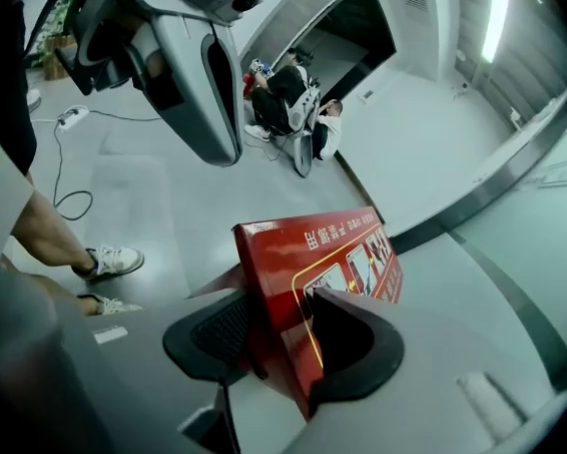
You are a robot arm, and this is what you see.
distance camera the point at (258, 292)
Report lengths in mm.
102 mm.
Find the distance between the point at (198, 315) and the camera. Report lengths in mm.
67 mm.
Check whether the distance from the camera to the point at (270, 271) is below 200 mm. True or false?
True.
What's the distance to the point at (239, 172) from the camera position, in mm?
1017 mm.
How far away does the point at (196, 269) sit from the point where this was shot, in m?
0.59 m.
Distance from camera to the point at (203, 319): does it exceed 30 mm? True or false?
True.
